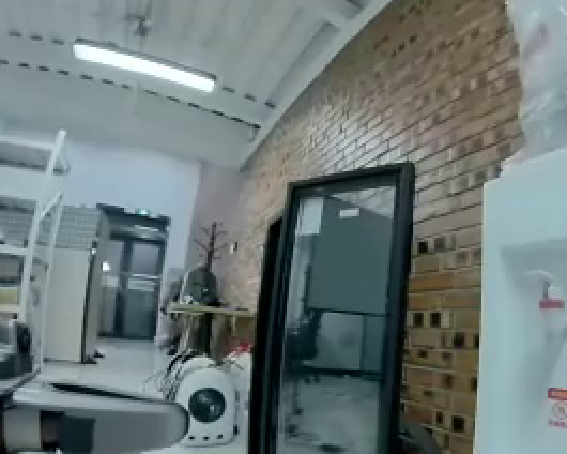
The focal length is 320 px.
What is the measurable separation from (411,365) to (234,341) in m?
2.131

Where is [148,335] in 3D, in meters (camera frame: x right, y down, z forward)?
(-1.810, 1.314, 4.182)

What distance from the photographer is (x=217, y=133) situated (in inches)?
163.37

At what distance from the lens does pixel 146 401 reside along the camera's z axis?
18.6cm

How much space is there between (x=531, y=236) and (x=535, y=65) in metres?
0.301

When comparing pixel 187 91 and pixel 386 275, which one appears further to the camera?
pixel 187 91

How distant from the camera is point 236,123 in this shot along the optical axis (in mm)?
4213

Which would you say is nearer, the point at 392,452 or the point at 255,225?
the point at 392,452

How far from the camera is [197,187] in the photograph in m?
4.727

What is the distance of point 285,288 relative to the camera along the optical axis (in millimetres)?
870

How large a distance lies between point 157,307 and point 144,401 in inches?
176.77

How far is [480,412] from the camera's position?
271 millimetres

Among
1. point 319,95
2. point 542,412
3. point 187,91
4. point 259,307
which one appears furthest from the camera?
point 187,91

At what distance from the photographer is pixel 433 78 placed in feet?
3.843

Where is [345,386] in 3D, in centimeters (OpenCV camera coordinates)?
(12.9, 36.8, 68.3)

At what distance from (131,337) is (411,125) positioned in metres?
4.232

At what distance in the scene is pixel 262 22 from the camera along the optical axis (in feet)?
8.905

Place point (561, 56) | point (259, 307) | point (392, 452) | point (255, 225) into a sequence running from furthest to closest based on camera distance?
point (255, 225)
point (259, 307)
point (392, 452)
point (561, 56)

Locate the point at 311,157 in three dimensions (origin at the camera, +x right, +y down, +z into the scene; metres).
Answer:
(0.165, -0.443, 2.114)

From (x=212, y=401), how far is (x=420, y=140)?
1.495m

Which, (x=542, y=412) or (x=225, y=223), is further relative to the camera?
(x=225, y=223)

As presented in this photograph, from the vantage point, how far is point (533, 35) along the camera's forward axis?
0.387 meters

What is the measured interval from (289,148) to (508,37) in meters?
1.826
